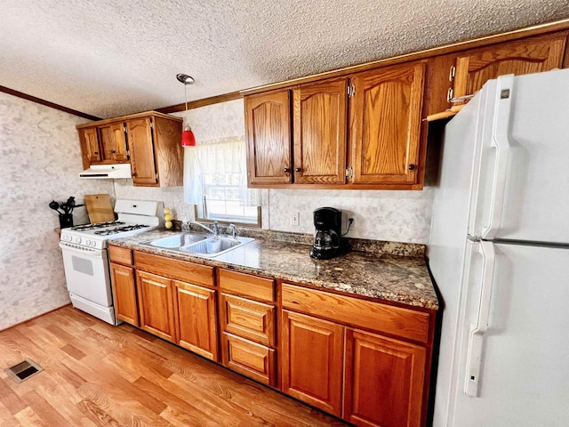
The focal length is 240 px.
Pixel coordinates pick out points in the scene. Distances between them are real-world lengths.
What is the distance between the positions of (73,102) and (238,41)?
2354mm

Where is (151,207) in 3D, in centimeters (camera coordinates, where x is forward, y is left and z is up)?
(290, 158, 7)

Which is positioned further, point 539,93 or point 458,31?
point 458,31

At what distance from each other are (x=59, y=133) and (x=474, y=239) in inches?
153

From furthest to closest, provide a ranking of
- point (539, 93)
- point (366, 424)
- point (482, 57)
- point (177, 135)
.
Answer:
point (177, 135) > point (366, 424) > point (482, 57) > point (539, 93)

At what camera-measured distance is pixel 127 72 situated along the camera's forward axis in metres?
1.95

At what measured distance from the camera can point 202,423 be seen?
1.53 meters

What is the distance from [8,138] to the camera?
2441 millimetres

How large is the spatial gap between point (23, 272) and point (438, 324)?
152 inches

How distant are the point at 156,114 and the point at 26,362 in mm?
2430

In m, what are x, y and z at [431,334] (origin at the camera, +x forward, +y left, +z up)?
(1.15, -0.69, -0.57)

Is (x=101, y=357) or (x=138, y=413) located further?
(x=101, y=357)

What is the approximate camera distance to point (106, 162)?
9.20ft

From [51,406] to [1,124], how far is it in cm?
259

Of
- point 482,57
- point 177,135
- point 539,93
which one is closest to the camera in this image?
point 539,93

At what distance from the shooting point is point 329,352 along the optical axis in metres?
1.40

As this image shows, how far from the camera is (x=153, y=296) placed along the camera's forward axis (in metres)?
2.14

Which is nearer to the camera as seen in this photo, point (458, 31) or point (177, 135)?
point (458, 31)

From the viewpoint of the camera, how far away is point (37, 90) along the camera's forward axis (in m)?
2.41

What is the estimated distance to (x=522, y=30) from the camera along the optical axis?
1.08m

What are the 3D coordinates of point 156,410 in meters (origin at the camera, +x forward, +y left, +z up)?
(1.62, 0.85, -1.31)

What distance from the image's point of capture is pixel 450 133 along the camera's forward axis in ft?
3.84

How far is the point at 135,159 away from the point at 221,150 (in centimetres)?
98
